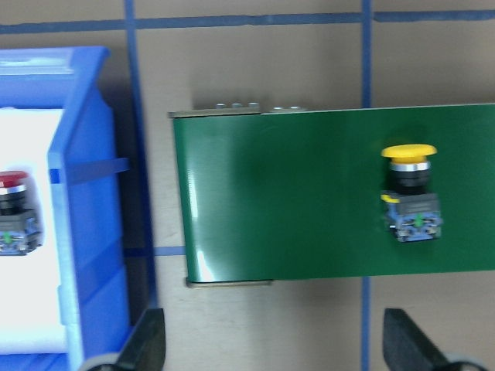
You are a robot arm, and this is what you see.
[request] How far would my fingertips travel in a straight line to get to the red button?
[reply] 0.300 metres.
